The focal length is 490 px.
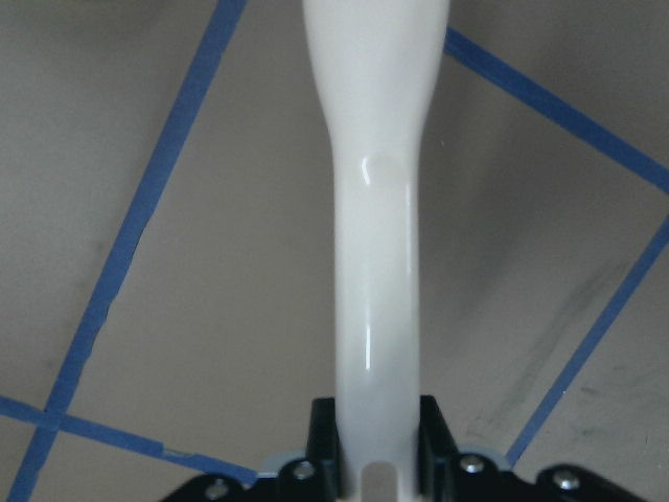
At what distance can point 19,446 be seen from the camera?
0.234 metres

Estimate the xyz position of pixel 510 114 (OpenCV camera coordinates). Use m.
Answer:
(0.079, -0.063, 0.220)

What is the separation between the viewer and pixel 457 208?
0.757 feet

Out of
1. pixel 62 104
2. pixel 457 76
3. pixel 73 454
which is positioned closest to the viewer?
pixel 62 104

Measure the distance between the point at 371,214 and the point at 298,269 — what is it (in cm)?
9.8

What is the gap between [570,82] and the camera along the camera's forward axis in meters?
0.220

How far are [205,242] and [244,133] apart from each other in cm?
5.1

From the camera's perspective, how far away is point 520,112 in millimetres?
221

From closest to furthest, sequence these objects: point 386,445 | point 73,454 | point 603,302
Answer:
point 386,445
point 73,454
point 603,302

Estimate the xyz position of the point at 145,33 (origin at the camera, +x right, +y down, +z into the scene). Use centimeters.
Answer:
(-7.4, -8.5, 18.8)

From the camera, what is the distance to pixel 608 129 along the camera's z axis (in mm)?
230

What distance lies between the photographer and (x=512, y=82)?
21.6 centimetres

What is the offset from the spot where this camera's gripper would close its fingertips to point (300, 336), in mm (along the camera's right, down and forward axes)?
(-30, -17, 78)

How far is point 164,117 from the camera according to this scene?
199 millimetres

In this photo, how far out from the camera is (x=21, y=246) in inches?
8.09

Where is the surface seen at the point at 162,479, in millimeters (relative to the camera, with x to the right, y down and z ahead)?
(-90, 118, 252)

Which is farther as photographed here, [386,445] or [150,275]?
[150,275]

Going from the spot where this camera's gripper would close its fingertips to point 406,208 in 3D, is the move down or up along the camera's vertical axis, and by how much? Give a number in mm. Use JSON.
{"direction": "up", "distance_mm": 70}

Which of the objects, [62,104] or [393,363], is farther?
[62,104]

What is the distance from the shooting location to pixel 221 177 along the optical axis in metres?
0.209

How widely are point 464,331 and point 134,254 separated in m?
0.166

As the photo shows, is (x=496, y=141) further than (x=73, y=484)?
No

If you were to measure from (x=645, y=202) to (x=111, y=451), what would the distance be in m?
0.297

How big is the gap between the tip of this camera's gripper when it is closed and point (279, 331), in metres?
0.088

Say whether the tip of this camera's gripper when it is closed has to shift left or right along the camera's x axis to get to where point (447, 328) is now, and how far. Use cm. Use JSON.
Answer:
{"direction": "right", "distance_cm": 4.6}

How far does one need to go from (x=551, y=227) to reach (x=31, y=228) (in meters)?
0.238
